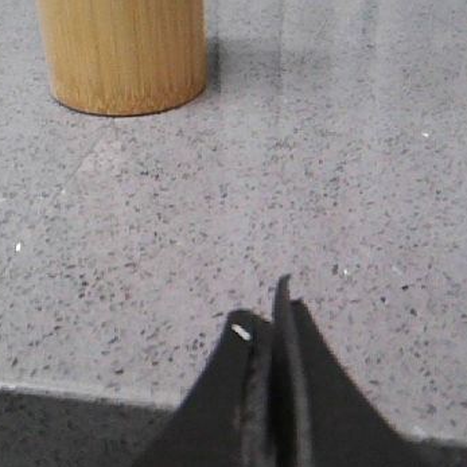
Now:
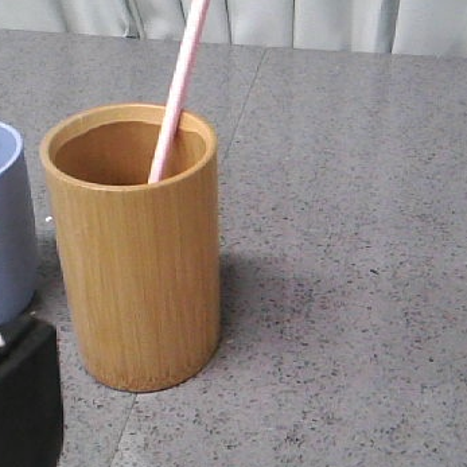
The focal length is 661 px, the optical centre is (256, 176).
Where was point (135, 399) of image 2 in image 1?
[112, 120]
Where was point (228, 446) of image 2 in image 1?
[213, 149]
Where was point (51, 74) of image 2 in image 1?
out of view
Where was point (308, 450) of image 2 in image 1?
[300, 151]
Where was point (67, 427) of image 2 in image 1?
[37, 137]
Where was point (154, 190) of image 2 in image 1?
out of view
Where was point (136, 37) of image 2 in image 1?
out of view
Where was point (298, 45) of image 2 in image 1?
out of view
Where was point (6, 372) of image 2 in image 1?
on the gripper
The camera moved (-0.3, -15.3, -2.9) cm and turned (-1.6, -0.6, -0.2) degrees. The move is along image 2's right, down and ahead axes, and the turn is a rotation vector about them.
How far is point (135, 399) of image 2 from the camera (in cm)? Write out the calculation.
Same point in image 1: (112, 120)
Lens distortion: small
Without the rotation = (112, 120) rotated by (1.6, 0.6, 0.2) degrees = (119, 101)
Shift in y = 101 - 399 = -298 px
Pixels from centre = 101 - 176 = -75 px
Depth = (focal length * move down - pixels from centre * move ahead) / shift = (661 * (-15.3) - (-75) * (-2.9)) / (-298) = (-10113.3 - 217.5) / (-298) = -10330.8 / (-298) = 34.7 cm
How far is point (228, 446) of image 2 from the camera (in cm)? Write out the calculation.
Same point in image 1: (213, 149)
Lens distortion: small
Without the rotation = (213, 149) rotated by (1.6, 0.6, 0.2) degrees = (220, 130)
Shift in y = 130 - 446 = -316 px
Pixels from centre = 130 - 176 = -46 px
Depth = (focal length * move down - pixels from centre * move ahead) / shift = (661 * (-15.3) - (-46) * (-2.9)) / (-316) = (-10113.3 - 133.4) / (-316) = -10246.7 / (-316) = 32.4 cm
